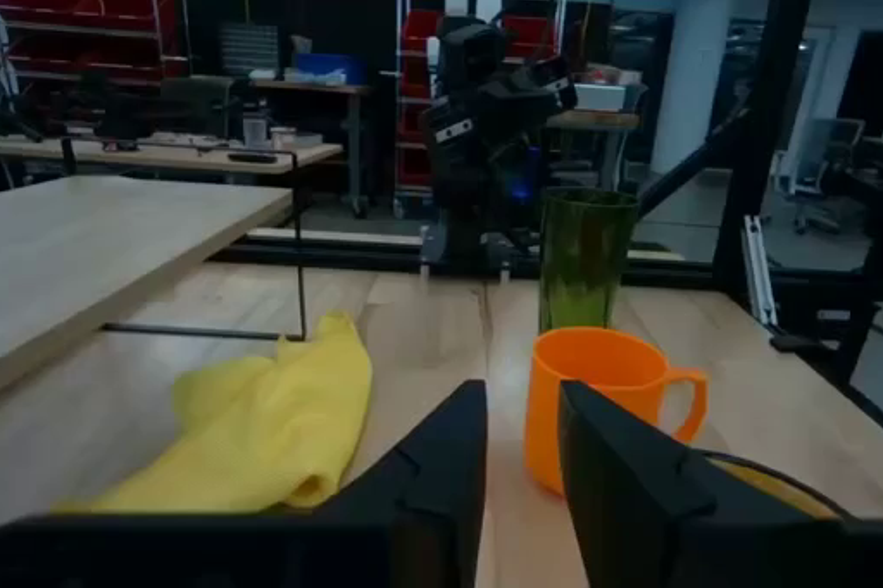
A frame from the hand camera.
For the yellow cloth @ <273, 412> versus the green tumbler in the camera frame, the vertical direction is down.
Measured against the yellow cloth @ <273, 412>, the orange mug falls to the right in the image.
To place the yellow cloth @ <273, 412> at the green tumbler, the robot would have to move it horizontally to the right in the image.
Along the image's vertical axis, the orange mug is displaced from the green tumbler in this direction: down.
